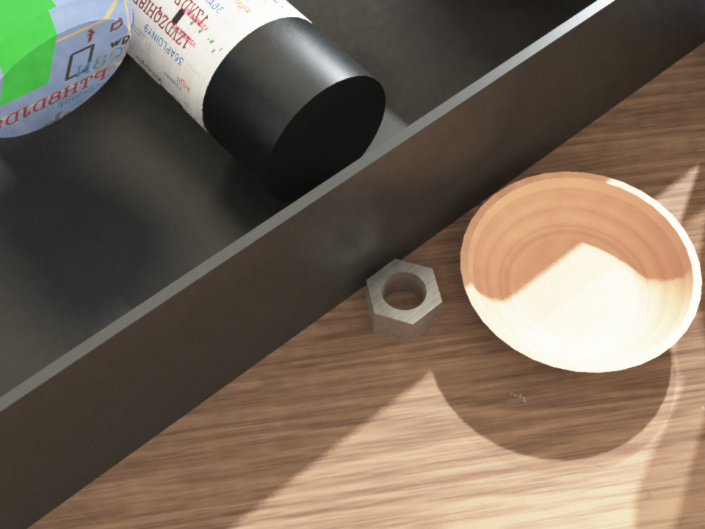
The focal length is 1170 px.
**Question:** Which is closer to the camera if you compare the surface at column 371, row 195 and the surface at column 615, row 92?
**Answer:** The surface at column 371, row 195, it seems.

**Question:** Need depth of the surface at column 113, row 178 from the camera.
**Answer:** It's 47.7 cm away.

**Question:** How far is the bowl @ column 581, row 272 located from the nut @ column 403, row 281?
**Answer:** 6.9 cm

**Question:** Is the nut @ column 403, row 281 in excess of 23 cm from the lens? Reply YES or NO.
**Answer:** YES.

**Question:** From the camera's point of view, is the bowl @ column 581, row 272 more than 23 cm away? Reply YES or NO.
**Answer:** YES.

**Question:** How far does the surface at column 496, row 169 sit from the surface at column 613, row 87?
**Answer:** Close to 6.8 cm.

